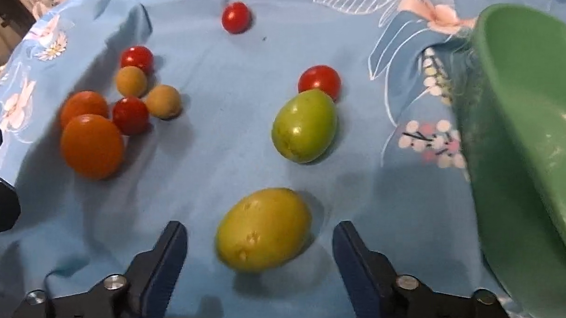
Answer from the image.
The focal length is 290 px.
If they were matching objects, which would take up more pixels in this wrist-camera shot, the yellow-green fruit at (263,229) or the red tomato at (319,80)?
The yellow-green fruit
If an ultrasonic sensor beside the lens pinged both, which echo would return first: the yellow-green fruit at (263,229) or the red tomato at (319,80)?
The yellow-green fruit
